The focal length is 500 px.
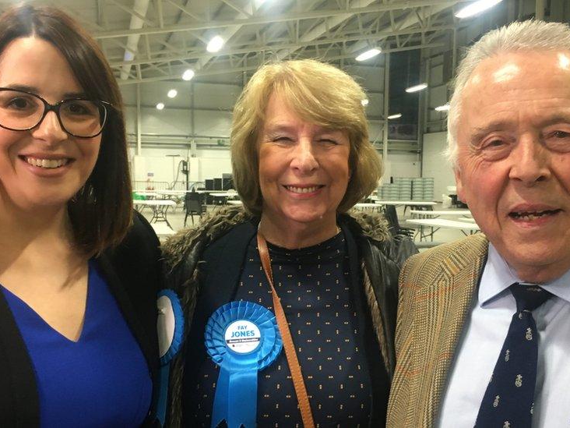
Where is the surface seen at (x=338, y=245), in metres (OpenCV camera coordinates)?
(0.18, 0.10, 1.64)

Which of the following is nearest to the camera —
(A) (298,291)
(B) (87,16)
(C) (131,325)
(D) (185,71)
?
(C) (131,325)

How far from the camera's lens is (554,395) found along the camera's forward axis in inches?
40.3

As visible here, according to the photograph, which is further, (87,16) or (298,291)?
(87,16)

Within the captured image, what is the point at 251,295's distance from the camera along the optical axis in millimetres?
1565

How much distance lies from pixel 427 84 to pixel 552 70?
787 inches

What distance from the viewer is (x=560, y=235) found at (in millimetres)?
1020

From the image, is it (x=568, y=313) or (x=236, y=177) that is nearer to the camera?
(x=568, y=313)

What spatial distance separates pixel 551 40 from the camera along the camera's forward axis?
1.06 m

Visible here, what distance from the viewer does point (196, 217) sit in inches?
594

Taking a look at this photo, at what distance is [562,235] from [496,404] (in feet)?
1.25

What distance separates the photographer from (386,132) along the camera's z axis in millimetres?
20513

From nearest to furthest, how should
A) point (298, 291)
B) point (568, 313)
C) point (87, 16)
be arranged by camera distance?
point (568, 313), point (298, 291), point (87, 16)

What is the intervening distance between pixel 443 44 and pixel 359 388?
1885 centimetres

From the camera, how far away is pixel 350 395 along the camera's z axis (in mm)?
1402

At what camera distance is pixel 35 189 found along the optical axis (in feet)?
3.82

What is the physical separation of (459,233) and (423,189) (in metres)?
4.98

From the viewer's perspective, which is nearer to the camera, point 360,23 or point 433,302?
point 433,302

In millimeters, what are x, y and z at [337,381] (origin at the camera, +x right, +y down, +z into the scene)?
(149, 471, 1410)

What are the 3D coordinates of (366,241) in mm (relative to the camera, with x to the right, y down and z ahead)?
(271, 91, 1660)

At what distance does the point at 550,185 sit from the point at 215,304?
1.00 metres

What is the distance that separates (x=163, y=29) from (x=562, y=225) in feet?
30.6

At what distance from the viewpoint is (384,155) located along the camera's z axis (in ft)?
66.7
